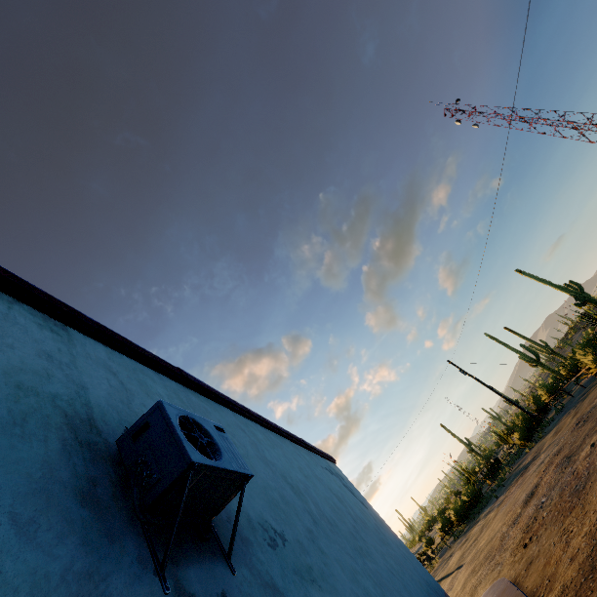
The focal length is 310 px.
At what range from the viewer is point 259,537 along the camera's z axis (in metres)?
2.65

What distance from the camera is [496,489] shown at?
962 inches

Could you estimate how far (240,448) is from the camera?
4.07 meters

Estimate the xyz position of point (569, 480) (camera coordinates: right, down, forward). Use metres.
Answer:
(7.51, 5.07, 8.49)

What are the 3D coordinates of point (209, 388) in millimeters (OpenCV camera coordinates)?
(-1364, 1398, 4795)

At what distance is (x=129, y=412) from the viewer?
2.59m

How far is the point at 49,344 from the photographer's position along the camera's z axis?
2.45 metres

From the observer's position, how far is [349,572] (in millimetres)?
3663

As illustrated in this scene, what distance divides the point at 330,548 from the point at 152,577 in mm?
3003

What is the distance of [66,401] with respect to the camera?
2.08 m

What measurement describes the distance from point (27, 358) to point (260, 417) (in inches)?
185

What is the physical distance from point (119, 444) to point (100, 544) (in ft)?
2.17

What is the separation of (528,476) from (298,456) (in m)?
15.8

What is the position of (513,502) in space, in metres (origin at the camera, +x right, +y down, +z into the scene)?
(9.48, 9.04, 13.50)

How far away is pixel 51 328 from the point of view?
267cm

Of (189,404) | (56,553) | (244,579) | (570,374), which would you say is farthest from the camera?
(570,374)

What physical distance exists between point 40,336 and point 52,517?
5.11 ft

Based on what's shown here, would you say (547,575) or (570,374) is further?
(570,374)

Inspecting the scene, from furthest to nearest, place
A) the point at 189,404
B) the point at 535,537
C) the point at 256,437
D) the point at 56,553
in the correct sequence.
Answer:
the point at 535,537 > the point at 256,437 > the point at 189,404 > the point at 56,553

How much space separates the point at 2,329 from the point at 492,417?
3494 inches

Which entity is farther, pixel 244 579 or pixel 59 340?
pixel 59 340

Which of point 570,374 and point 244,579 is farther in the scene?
point 570,374

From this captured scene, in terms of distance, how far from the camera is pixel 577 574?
4.75 meters
